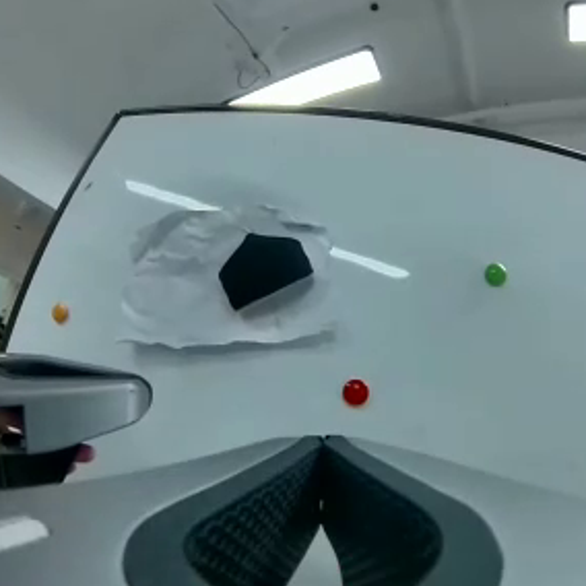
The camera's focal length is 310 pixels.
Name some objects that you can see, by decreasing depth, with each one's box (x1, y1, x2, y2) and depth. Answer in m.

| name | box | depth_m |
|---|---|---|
| crumpled white paper | [120, 206, 334, 349] | 0.400 |
| black pentagon piece | [219, 233, 314, 312] | 0.374 |
| red object | [343, 380, 369, 406] | 0.351 |

